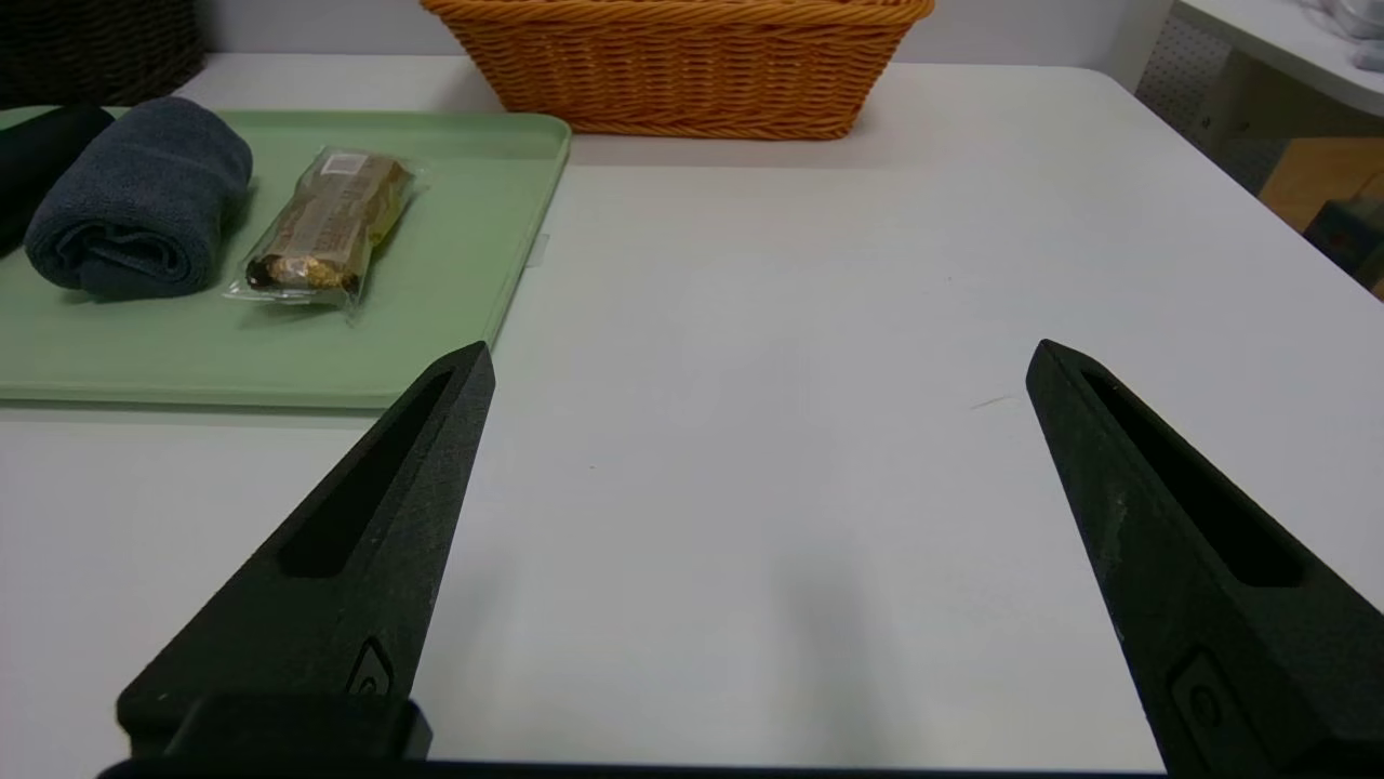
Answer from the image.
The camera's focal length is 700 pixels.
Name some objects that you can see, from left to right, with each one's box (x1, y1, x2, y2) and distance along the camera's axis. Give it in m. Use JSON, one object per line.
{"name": "green tray", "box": [0, 111, 570, 409], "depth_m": 0.327}
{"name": "black cloth", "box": [0, 105, 114, 254], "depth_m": 0.353}
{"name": "rolled blue towel", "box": [25, 97, 252, 300], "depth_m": 0.289}
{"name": "packaged snack", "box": [227, 148, 416, 309], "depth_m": 0.294}
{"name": "orange wicker basket", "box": [422, 0, 934, 140], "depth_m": 0.407}

